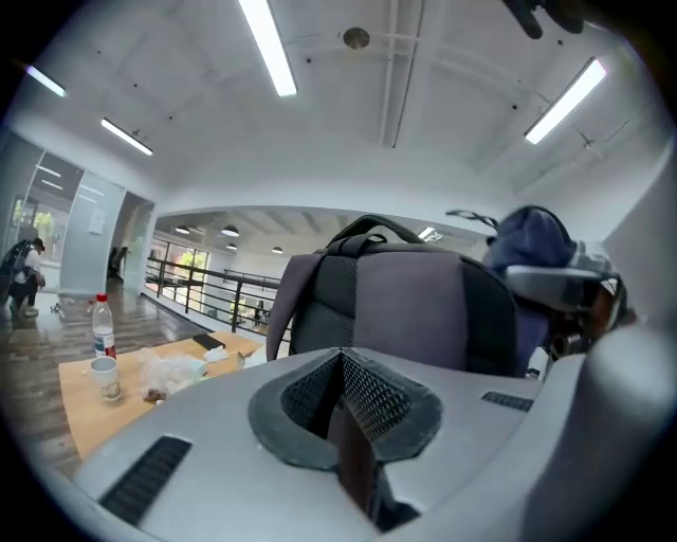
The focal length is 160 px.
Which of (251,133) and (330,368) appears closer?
(330,368)

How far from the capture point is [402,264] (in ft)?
0.35

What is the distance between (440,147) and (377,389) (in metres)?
3.23

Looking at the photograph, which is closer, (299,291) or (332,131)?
(299,291)

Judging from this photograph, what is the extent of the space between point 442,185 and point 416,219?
31.33 inches

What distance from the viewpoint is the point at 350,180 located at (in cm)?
222.5

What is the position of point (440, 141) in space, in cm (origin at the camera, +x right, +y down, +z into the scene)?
(158.5, -202.0, 185.3)

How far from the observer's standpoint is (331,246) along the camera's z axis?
0.18m

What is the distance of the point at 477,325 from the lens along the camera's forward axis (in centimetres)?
7.5

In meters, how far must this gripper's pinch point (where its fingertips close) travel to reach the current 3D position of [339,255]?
0.09

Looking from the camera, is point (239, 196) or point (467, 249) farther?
point (467, 249)

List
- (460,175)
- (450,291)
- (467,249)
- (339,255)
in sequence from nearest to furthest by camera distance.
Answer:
(450,291) → (339,255) → (460,175) → (467,249)

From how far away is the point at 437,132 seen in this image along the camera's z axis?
1732 mm

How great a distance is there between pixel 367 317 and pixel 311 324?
3.63 inches

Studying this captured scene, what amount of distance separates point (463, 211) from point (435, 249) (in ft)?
8.95

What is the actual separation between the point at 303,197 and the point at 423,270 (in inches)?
99.08

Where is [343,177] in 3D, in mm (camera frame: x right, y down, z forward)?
(57, -1414, 2242)

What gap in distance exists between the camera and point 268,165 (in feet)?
7.72

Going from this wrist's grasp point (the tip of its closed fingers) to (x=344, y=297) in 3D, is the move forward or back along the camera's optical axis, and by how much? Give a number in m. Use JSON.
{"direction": "forward", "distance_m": 0.027}

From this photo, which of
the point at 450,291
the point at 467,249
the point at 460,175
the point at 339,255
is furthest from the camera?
the point at 467,249

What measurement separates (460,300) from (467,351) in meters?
0.03

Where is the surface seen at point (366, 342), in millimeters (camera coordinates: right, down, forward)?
(18, 47, 98)

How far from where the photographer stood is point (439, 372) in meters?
0.07

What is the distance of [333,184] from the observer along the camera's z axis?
7.368 ft

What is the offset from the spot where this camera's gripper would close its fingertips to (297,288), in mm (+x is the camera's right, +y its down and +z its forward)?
(-59, -31, 81)

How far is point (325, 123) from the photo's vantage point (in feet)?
6.71

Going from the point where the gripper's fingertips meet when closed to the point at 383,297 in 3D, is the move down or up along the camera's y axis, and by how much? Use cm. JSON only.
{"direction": "up", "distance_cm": 3.5}
